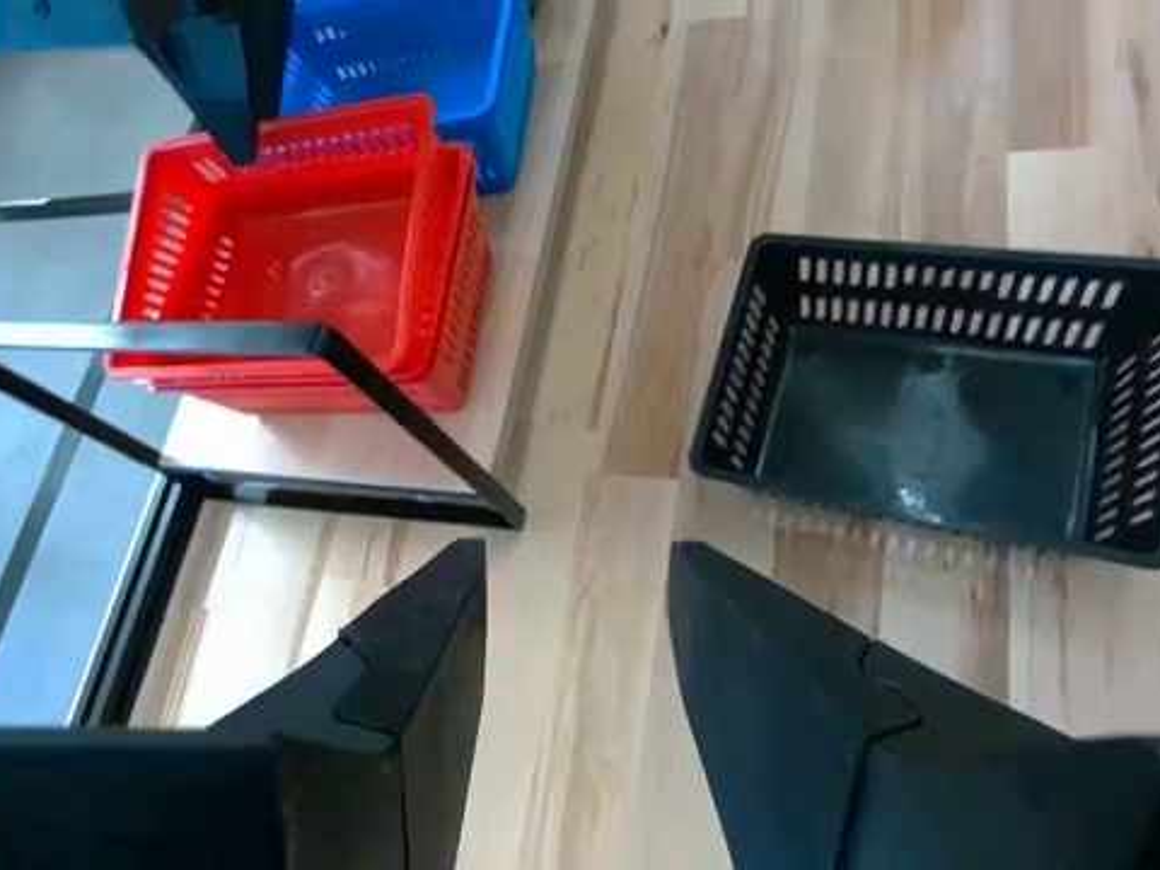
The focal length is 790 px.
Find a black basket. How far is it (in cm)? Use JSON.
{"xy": [953, 383], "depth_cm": 34.0}
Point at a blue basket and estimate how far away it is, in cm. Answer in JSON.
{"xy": [448, 49], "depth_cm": 44.3}
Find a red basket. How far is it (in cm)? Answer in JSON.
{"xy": [329, 233], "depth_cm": 38.0}
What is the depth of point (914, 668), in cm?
6.9
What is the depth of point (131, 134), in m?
2.293
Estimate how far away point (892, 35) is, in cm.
42.4
